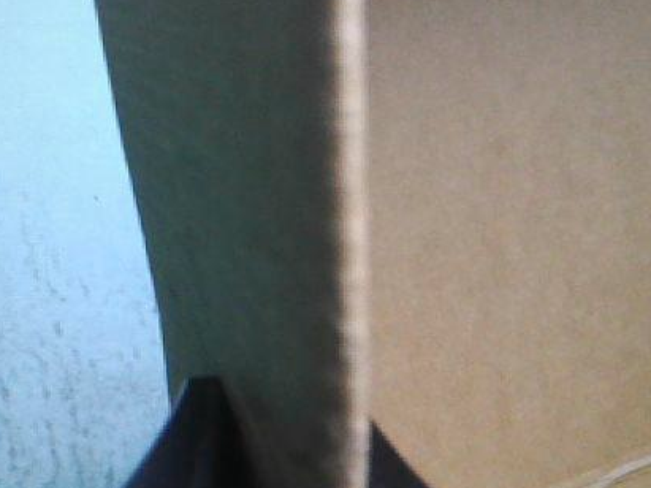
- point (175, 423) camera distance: 0.100 metres
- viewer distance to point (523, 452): 0.236 metres
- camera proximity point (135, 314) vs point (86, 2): Point (135, 314)
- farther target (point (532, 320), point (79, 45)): Point (79, 45)
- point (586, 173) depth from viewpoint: 0.223 metres
